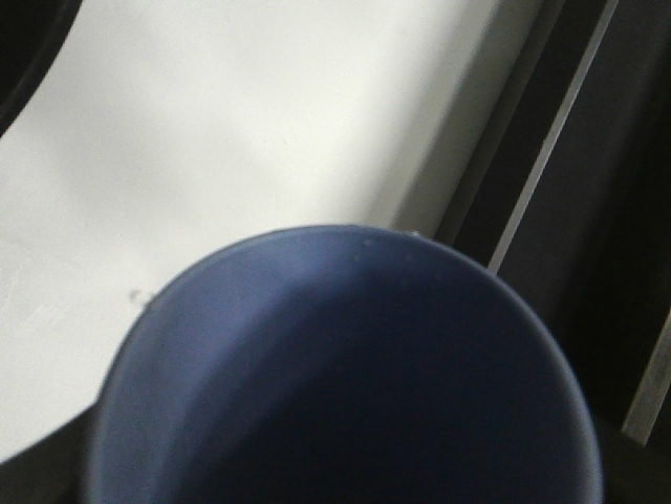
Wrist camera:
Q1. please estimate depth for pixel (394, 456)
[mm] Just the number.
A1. 94

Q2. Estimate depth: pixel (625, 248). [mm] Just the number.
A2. 320

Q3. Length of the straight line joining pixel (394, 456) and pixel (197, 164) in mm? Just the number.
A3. 270

